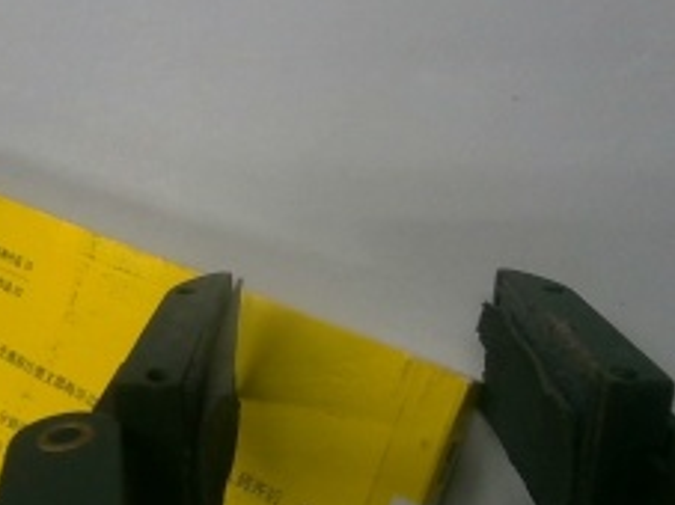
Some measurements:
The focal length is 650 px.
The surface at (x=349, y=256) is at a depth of 127 millimeters.
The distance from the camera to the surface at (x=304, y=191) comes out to 134 millimeters.
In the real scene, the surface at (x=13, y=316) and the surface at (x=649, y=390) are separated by 117 millimeters, point to point.
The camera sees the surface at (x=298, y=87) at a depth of 140 millimeters.
